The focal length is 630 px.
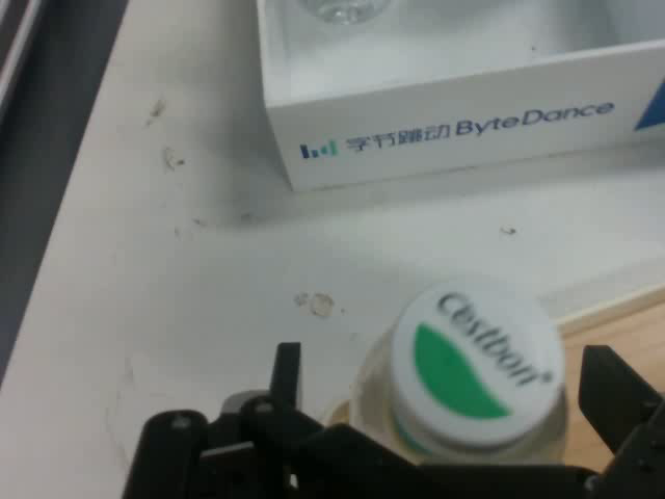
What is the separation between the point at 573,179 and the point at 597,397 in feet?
0.661

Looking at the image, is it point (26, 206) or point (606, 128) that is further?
point (26, 206)

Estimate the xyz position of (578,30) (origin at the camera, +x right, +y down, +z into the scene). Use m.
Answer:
(0.144, -0.128, 0.373)

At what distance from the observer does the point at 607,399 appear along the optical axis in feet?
0.508

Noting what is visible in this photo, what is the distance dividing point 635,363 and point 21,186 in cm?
51.3

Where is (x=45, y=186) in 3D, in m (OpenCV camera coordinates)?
(-0.273, -0.059, 0.601)

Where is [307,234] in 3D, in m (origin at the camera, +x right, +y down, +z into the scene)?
(-0.014, -0.008, 0.343)

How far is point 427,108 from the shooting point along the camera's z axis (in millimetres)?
291

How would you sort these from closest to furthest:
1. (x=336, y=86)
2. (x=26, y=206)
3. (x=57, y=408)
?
(x=57, y=408)
(x=336, y=86)
(x=26, y=206)

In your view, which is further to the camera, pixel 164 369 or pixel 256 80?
pixel 256 80

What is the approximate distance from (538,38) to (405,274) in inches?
6.60

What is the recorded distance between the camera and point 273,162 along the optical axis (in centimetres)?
36.4

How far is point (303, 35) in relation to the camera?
1.297 feet

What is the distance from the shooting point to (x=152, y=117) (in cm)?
38.7

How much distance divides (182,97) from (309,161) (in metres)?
0.116

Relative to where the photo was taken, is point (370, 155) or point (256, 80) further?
point (256, 80)

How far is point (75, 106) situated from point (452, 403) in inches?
24.87

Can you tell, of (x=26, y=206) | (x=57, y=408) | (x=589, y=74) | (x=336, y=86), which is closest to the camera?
(x=589, y=74)

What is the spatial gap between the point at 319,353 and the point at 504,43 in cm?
21.5

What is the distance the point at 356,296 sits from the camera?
325mm

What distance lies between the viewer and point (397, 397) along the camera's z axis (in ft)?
0.393

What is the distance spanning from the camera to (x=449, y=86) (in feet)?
0.911

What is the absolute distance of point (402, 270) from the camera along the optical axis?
1.076 ft
